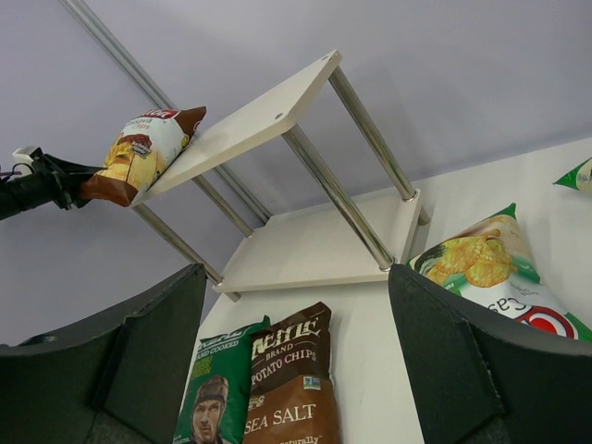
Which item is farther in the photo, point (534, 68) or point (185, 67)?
point (185, 67)

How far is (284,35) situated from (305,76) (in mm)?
237

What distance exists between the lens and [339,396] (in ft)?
1.714

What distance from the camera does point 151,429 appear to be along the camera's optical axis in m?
0.097

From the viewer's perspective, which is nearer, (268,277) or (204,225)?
(268,277)

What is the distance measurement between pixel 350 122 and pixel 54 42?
683 mm

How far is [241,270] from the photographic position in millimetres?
843

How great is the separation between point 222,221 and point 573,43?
861 millimetres

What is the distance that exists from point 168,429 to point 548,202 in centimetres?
61.0

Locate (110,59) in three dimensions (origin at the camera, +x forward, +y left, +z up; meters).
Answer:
(0.882, 0.466, 0.409)

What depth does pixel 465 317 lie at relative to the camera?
88mm

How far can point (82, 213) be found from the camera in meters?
0.791

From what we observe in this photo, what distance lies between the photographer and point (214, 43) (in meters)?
0.773

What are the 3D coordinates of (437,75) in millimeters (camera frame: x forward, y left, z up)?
(632, -241, 265)

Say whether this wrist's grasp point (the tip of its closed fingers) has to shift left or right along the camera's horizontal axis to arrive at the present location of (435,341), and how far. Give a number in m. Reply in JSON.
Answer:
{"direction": "right", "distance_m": 0.039}

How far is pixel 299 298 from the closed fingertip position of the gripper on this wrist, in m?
0.612

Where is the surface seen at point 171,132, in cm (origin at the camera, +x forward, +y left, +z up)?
(69.2, 24.6, 17.9)

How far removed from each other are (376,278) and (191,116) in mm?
478

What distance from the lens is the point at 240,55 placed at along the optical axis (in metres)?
0.767

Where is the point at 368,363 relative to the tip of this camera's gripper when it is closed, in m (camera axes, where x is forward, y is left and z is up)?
(0.383, -0.103, -0.184)

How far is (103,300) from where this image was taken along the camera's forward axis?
2.611 feet

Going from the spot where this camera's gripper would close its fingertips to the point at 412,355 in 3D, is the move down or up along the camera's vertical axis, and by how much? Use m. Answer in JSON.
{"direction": "down", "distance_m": 0.023}

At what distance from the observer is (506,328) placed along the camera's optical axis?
0.081 m

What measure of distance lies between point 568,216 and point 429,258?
0.208m

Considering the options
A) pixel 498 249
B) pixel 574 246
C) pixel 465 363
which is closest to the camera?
pixel 465 363

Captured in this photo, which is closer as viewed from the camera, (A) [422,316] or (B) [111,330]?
(B) [111,330]

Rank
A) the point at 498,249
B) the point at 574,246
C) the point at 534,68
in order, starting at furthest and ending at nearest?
the point at 534,68 → the point at 574,246 → the point at 498,249
